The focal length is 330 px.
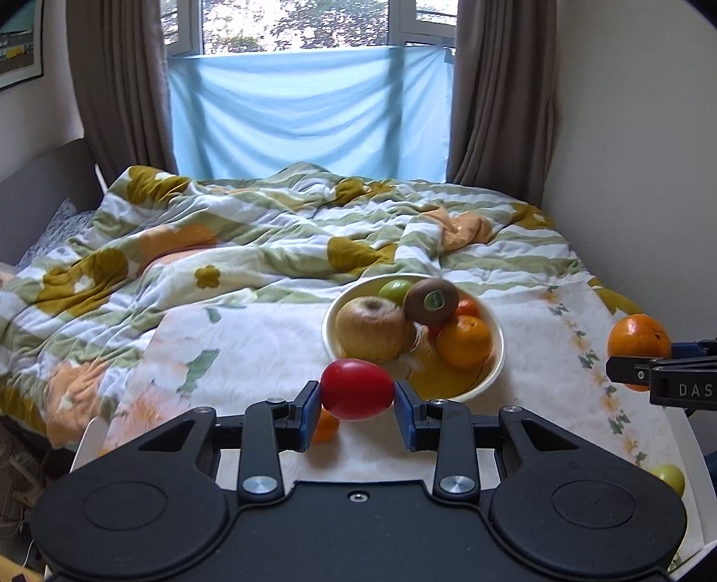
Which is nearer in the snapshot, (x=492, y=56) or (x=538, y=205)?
(x=492, y=56)

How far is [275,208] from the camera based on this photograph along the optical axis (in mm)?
931

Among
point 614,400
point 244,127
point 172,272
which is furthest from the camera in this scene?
point 244,127

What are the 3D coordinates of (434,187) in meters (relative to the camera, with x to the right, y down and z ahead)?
(0.293, -0.484, 1.206)

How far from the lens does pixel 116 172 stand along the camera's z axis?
1147 millimetres

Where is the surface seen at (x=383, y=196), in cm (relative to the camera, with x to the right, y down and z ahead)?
(8.3, -38.9, 106.7)

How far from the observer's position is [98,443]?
237 mm

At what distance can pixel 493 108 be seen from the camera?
1095 mm

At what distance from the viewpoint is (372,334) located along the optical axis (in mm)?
303

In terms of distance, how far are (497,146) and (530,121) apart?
0.199m

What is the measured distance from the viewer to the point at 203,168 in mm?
1382

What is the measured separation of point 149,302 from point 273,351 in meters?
0.510

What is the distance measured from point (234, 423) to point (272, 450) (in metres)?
0.027

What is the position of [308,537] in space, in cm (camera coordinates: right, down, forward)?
(-0.9, 3.9, 4.8)

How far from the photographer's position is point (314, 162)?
1411 millimetres

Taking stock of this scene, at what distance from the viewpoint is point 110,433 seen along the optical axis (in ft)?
0.841

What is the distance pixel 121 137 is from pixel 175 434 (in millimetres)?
1580

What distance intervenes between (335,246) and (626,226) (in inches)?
34.93

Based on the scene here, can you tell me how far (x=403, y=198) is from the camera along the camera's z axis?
1.080 metres

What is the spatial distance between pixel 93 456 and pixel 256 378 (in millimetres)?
199

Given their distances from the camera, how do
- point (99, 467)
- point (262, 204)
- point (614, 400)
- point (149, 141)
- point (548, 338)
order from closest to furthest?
1. point (99, 467)
2. point (614, 400)
3. point (548, 338)
4. point (262, 204)
5. point (149, 141)

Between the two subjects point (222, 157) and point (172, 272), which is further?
point (222, 157)

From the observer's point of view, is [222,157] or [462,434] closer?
[462,434]
